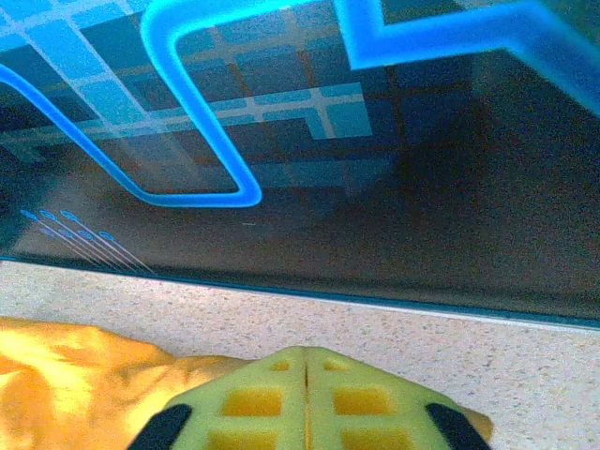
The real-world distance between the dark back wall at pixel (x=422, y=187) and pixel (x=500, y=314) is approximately 17 cm.
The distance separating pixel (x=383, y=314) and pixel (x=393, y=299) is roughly 2 cm.
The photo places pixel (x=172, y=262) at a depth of 43 cm.
